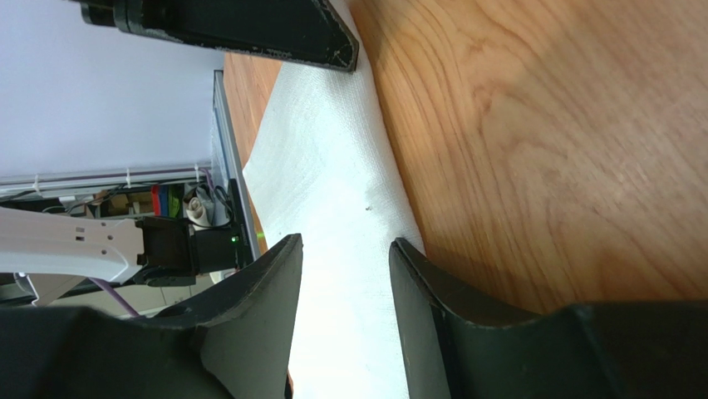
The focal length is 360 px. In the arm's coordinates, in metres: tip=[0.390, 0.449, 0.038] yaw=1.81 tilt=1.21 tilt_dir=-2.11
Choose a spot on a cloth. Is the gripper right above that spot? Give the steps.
Cloth: pixel (321, 172)
Spot straight below the gripper: (386, 233)
Offset right in the picture ≈ -0.070 m
Offset up in the picture ≈ 0.021 m
Picture right, in the arm's axes = (cos(yaw), sin(yaw)) = (cos(1.81), sin(1.81)) = (-0.237, 0.972)
Picture up, in the arm's axes = (-sin(yaw), cos(yaw)) = (-0.972, -0.237)
Move = offset right × picture right + offset up × picture up = -0.070 × (-0.237, 0.972) + 0.021 × (-0.972, -0.237) = (-0.004, -0.073) m
Target = tip + move = (0.390, 0.449) + (-0.004, -0.073) = (0.386, 0.376) m
Distance to move = √((-0.004)² + (-0.073)²) = 0.073 m
Lined up (within 0.02 m)? 0.073 ≥ 0.02, so no
